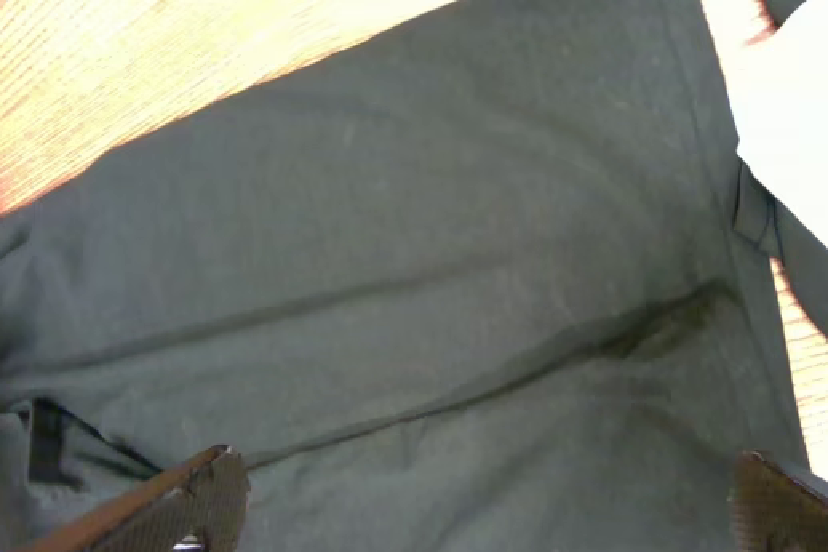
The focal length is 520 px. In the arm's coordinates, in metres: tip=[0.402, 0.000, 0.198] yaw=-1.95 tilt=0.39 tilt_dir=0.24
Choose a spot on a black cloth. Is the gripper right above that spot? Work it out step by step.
Black cloth: pixel (405, 280)
Going straight down, the gripper lands at: (573, 307)
Error right in the picture ≈ -0.103 m
Error up in the picture ≈ 0.012 m
Picture right, in the arm's axes = (cos(yaw), sin(yaw)) = (cos(-1.95), sin(-1.95)) = (-0.370, -0.929)
Picture up, in the arm's axes = (-sin(yaw), cos(yaw)) = (0.929, -0.370)
Move = error right × picture right + error up × picture up = -0.103 × (-0.370, -0.929) + 0.012 × (0.929, -0.370) = (0.049, 0.091) m
New position = tip + move = (0.402, 0.000) + (0.049, 0.091) = (0.451, 0.091) m
Length of the move = √(0.049² + 0.091²) = 0.103 m
Lined up (within 0.02 m)? 0.103 ≥ 0.02, so no
